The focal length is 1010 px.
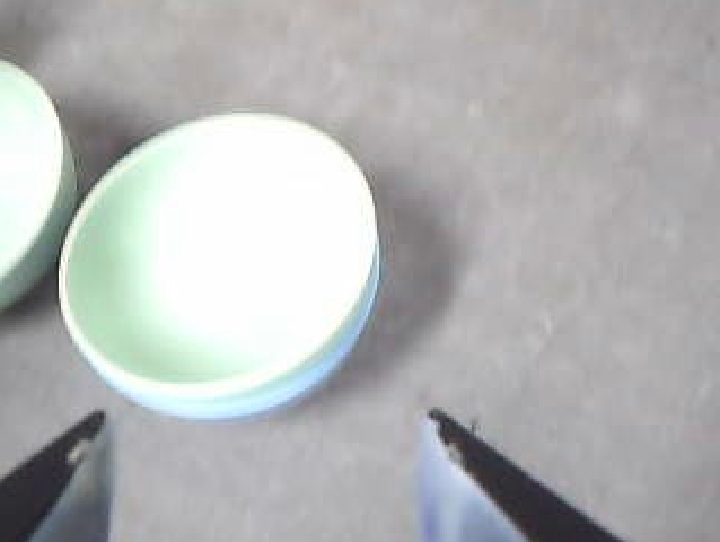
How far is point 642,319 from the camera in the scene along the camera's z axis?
458 mm

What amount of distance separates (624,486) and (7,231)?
309 millimetres

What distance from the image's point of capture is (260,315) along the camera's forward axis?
47.4 centimetres

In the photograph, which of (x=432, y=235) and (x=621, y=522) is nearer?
(x=621, y=522)

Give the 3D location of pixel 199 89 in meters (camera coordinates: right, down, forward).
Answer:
(-0.086, -0.098, 0.541)

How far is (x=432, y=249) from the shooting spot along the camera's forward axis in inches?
19.07

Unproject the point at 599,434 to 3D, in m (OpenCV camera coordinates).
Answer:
(0.099, 0.068, 0.436)

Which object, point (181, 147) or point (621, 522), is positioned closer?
point (621, 522)

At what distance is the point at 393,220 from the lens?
49.4cm

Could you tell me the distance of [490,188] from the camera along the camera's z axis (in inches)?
19.54

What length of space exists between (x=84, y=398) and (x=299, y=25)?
234mm

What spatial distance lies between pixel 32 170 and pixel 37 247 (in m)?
0.065

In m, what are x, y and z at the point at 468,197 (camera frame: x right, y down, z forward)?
(0.052, -0.036, 0.496)

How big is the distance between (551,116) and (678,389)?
0.149 m

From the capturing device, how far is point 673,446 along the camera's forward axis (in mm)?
432

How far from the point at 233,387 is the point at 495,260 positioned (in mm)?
148

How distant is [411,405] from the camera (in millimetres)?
450

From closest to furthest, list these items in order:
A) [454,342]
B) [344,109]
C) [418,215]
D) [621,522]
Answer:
[621,522], [454,342], [418,215], [344,109]

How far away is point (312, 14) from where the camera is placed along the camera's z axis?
55.7cm

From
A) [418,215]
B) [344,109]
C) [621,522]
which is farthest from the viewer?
[344,109]

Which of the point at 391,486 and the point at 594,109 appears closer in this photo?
the point at 391,486

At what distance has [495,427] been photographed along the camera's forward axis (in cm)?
44.1

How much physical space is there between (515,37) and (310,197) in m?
0.157
